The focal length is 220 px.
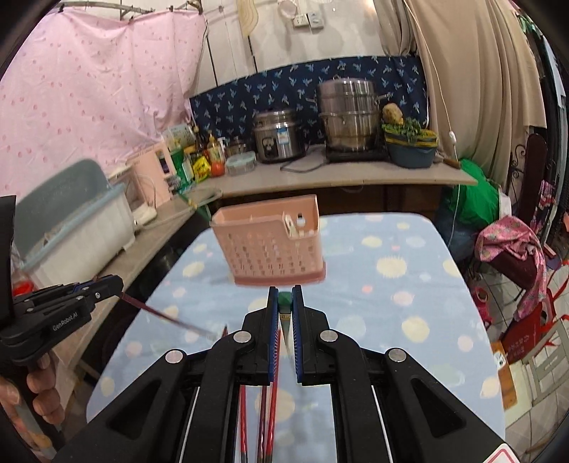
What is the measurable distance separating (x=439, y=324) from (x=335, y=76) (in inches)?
48.99

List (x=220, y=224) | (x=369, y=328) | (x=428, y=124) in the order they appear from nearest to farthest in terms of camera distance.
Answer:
(x=369, y=328), (x=220, y=224), (x=428, y=124)

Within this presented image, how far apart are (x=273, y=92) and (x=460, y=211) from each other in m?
1.172

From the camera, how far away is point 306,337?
0.077m

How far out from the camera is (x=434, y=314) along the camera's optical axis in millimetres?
283

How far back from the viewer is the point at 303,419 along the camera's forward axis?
0.678 ft

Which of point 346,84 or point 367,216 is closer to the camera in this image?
point 367,216

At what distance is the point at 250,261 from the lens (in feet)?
1.324

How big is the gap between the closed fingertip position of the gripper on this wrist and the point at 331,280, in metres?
0.290

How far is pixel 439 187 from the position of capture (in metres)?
0.764

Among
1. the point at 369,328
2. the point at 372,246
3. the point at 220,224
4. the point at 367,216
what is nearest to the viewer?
the point at 369,328

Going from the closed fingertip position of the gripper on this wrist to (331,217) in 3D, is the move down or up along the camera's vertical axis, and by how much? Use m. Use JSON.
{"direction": "up", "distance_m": 0.097}

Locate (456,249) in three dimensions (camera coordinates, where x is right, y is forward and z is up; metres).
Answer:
(0.884, 0.891, -0.050)

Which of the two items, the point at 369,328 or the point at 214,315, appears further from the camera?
the point at 214,315

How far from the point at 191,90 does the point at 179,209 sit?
1.015 meters

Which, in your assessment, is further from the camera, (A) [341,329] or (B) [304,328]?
(A) [341,329]

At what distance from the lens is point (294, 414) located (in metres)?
0.215

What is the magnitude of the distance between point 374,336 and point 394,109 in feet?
3.276

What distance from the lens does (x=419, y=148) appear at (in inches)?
26.49

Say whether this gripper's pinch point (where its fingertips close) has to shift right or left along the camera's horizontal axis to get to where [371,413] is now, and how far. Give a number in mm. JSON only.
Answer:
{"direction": "right", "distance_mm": 20}

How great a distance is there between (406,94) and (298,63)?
2.035 feet

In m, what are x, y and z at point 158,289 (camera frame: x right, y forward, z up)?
(-0.321, 0.477, -0.125)

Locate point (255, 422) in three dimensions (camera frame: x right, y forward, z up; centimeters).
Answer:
(-4.0, 21.1, -23.7)

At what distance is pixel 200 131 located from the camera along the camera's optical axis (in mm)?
1276

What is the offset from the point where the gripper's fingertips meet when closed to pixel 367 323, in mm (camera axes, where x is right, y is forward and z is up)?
(125, 179, -93)

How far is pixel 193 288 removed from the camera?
458 millimetres

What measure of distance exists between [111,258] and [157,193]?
38.3 centimetres
